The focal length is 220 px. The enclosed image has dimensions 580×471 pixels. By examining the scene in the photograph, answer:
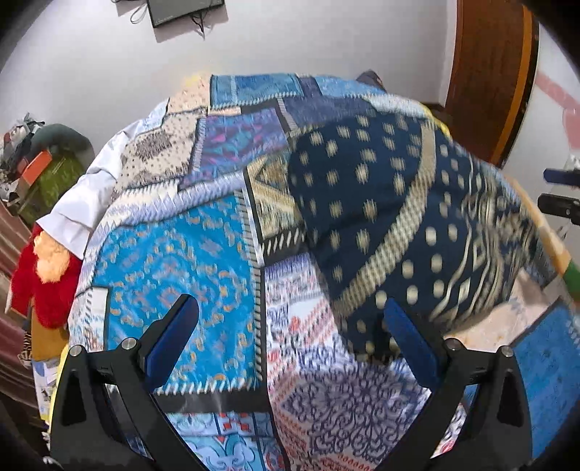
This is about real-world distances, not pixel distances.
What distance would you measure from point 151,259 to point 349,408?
311 millimetres

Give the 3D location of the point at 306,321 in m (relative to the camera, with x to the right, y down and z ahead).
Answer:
(0.016, 0.087, 0.208)

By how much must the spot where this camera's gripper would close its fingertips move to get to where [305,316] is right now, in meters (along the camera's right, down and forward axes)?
(0.016, 0.049, 0.082)

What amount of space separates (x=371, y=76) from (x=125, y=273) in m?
1.690

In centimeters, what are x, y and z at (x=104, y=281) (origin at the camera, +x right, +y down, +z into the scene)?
(-26.5, 6.9, 23.0)

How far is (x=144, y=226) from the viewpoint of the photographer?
30.7cm

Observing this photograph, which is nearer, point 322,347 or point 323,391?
point 323,391

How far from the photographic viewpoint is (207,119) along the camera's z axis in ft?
1.551

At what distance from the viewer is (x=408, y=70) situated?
4.261ft

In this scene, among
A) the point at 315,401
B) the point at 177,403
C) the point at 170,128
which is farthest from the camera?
the point at 170,128

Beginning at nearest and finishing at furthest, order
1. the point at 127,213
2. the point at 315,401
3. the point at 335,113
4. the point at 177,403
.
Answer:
the point at 315,401 < the point at 177,403 < the point at 127,213 < the point at 335,113

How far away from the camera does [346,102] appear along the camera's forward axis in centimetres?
44.2

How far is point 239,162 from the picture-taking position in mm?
346

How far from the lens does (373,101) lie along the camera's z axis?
0.443 metres

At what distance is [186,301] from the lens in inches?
3.74

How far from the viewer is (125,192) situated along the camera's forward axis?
357 mm

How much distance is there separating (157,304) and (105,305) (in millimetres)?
78

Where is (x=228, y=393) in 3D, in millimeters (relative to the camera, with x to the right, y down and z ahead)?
(-68, 175, 190)

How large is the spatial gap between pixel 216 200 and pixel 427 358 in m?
0.307

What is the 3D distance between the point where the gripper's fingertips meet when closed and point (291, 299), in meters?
0.108

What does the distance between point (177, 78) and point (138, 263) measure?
127.1 cm

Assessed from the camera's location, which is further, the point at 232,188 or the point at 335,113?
the point at 335,113

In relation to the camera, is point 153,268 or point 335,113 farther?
point 335,113

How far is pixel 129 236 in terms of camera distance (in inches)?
11.49

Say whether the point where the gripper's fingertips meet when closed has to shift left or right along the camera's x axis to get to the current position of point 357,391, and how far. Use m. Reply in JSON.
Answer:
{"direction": "right", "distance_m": 0.056}

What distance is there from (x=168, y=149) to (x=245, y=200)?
0.282m

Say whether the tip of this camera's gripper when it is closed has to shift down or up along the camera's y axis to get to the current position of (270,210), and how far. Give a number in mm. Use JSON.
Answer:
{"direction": "up", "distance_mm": 65}
